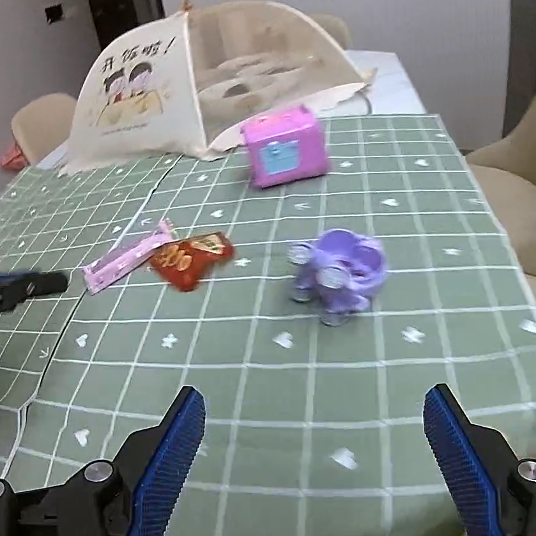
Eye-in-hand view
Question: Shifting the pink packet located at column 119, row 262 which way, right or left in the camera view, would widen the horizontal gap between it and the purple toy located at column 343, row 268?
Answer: left

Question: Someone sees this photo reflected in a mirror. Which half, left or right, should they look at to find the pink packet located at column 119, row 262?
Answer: right

